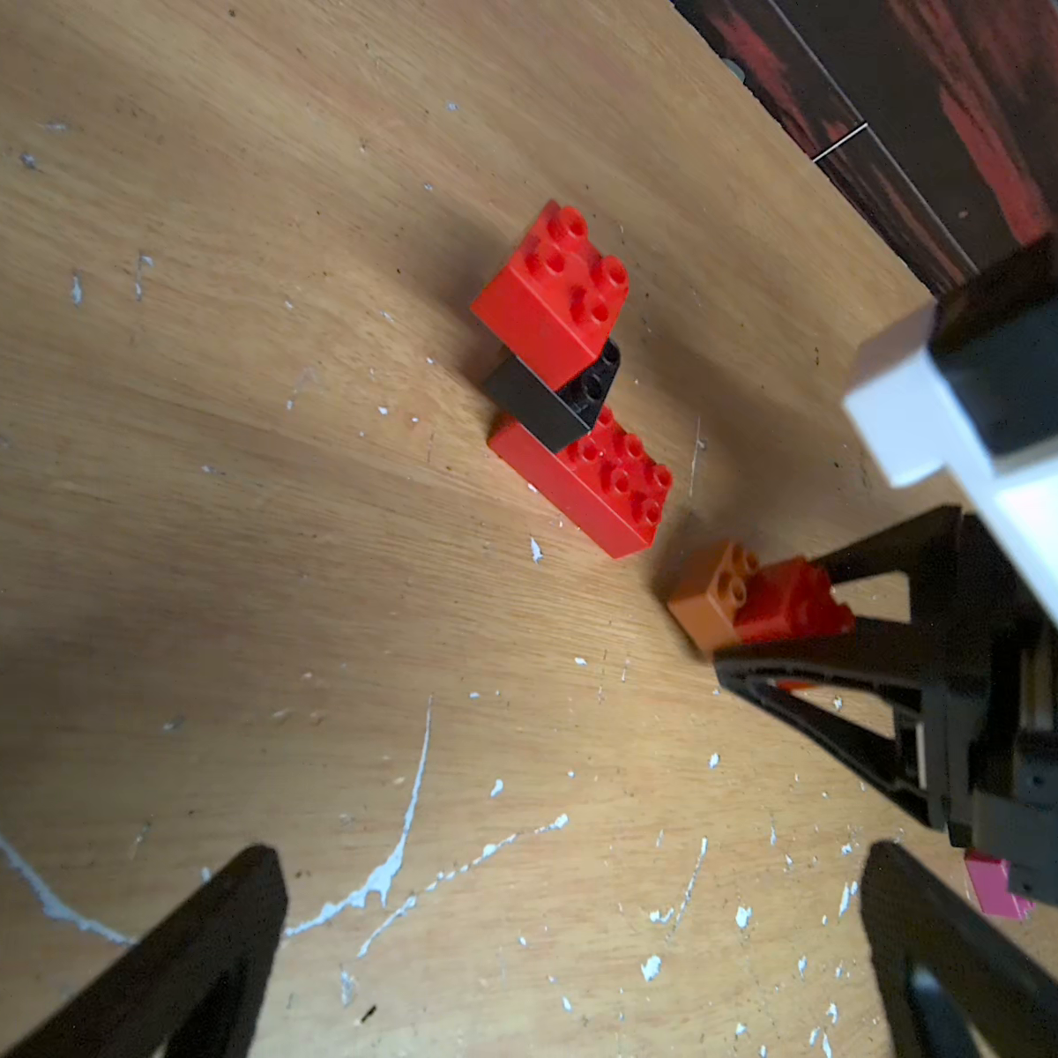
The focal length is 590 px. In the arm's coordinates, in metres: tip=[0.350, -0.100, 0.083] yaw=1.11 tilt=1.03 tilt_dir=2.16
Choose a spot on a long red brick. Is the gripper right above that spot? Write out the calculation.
Long red brick: at (596, 483)
Spot straight below the gripper: (372, 838)
Error right in the image ≈ 0.055 m
Error up in the image ≈ 0.098 m
Image right, in the arm's axes = (cos(yaw), sin(yaw)) = (cos(1.11), sin(1.11)) = (0.445, 0.896)
Image up, in the arm's axes = (-sin(yaw), cos(yaw)) = (-0.896, 0.445)
Move = error right * image right + error up * image up = 0.055 * (0.445, 0.896) + 0.098 * (-0.896, 0.445) = (-0.063, 0.093) m
Target = tip + move = (0.350, -0.100) + (-0.063, 0.093) = (0.287, -0.007) m
Distance to move = sqrt((-0.063)^2 + 0.093^2) = 0.112 m
Lined up (within 0.02 m)? 0.112 >= 0.02, so no
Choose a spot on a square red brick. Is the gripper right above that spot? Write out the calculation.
Square red brick: at (554, 294)
Spot straight below the gripper: (372, 838)
Error right in the image ≈ 0.008 m
Error up in the image ≈ 0.120 m
Image right, in the arm's axes = (cos(yaw), sin(yaw)) = (cos(1.11), sin(1.11)) = (0.445, 0.896)
Image up, in the arm's axes = (-sin(yaw), cos(yaw)) = (-0.896, 0.445)
Move = error right * image right + error up * image up = 0.008 * (0.445, 0.896) + 0.120 * (-0.896, 0.445) = (-0.104, 0.061) m
Target = tip + move = (0.350, -0.100) + (-0.104, 0.061) = (0.246, -0.039) m
Distance to move = sqrt((-0.104)^2 + 0.061^2) = 0.121 m
Lined up (within 0.02 m)? 0.121 >= 0.02, so no
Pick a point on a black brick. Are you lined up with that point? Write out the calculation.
Black brick: at (554, 398)
Spot straight below the gripper: (372, 838)
Error right in the image ≈ 0.024 m
Error up in the image ≈ 0.108 m
Image right, in the arm's axes = (cos(yaw), sin(yaw)) = (cos(1.11), sin(1.11)) = (0.445, 0.896)
Image up, in the arm's axes = (-sin(yaw), cos(yaw)) = (-0.896, 0.445)
Move = error right * image right + error up * image up = 0.024 * (0.445, 0.896) + 0.108 * (-0.896, 0.445) = (-0.086, 0.070) m
Target = tip + move = (0.350, -0.100) + (-0.086, 0.070) = (0.264, -0.030) m
Distance to move = sqrt((-0.086)^2 + 0.070^2) = 0.111 m
Lined up (within 0.02 m)? 0.111 >= 0.02, so no
